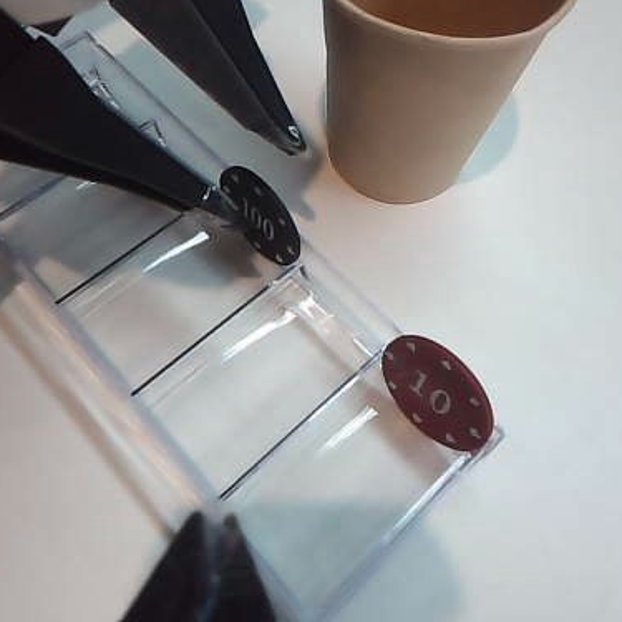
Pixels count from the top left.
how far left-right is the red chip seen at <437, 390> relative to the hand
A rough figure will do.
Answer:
2 in right, approximately.
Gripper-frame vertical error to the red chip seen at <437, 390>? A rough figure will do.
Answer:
The gripper should go 3 in down.
